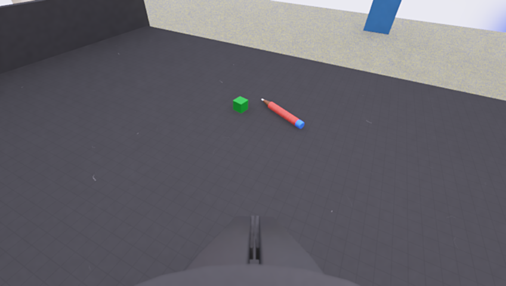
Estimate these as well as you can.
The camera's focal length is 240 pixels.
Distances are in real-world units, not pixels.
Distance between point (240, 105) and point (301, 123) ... 12.9 centimetres
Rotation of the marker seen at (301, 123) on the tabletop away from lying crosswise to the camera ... 51°
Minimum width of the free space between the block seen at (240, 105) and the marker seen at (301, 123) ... 3.9 centimetres
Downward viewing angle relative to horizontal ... 41°
